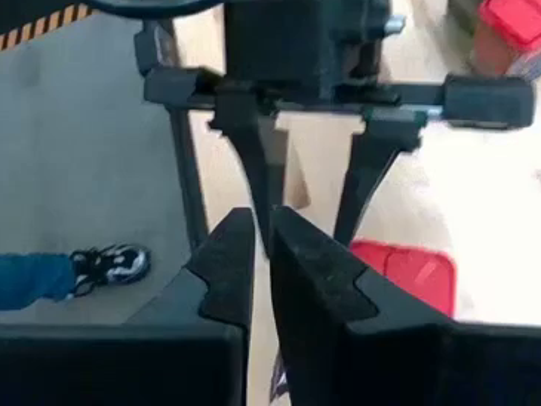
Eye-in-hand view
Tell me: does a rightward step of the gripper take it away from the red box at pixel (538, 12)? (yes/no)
No.
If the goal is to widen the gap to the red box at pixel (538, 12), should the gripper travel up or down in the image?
Down.
